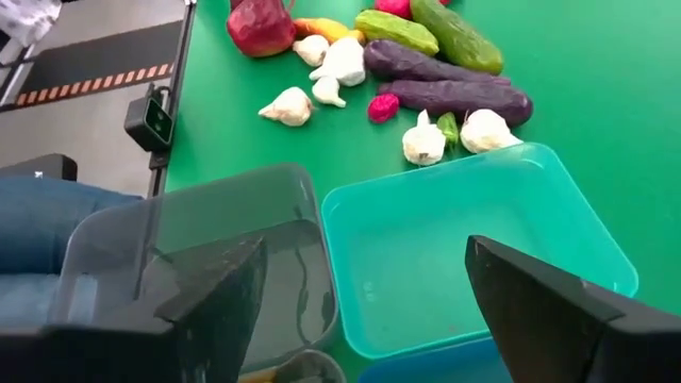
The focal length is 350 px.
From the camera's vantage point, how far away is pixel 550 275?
0.074m

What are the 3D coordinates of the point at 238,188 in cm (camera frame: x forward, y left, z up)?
(28.7, 8.4, 0.3)

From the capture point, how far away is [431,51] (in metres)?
0.399

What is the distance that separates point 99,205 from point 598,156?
0.724 m

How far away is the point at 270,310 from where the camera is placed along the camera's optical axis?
84 mm

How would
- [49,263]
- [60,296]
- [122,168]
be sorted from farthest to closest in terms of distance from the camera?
[122,168] → [49,263] → [60,296]

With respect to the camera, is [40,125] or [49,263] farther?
[40,125]

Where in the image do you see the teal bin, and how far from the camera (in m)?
(426, 250), 0.307 m

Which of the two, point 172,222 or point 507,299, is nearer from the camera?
point 507,299

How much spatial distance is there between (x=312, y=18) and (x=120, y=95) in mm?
1816

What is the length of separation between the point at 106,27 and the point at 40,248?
2213mm

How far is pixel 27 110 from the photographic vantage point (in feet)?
6.109

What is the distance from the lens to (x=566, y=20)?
425mm

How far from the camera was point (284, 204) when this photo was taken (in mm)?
314

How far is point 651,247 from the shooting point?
0.278 meters

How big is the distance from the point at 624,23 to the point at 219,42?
525mm

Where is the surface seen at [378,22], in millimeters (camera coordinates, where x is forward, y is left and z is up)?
(429, -48, 211)

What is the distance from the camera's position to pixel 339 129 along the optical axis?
15.47 inches
